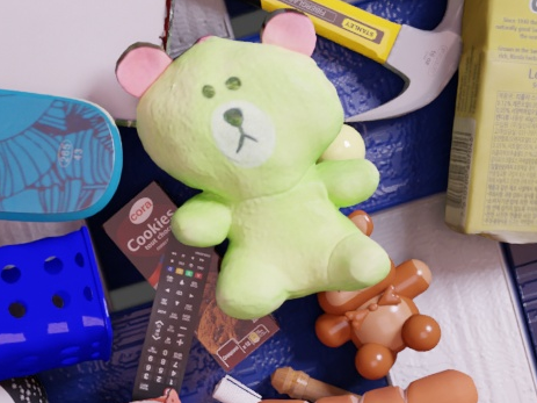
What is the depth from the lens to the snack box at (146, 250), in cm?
78.6
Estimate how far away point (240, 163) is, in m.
0.667
